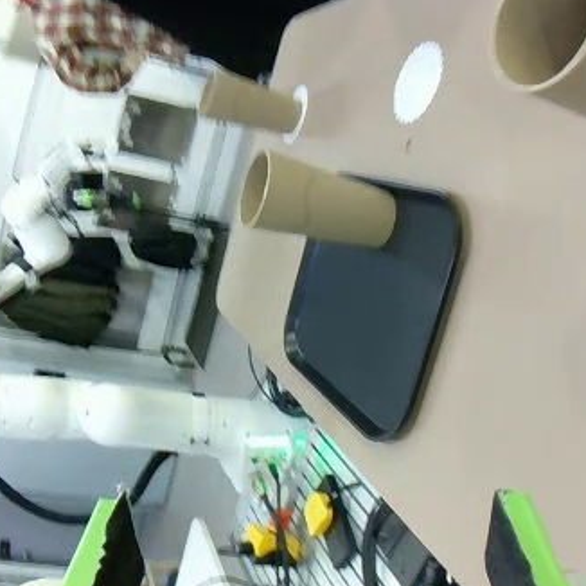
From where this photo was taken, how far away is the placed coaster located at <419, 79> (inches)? 27.5
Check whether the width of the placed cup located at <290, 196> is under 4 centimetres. No.
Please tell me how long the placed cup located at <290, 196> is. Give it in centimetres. 16.8
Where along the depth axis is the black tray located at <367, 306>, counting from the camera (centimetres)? 73.5
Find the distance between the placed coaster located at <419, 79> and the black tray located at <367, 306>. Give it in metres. 0.270
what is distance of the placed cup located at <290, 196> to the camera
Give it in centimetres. 64.1
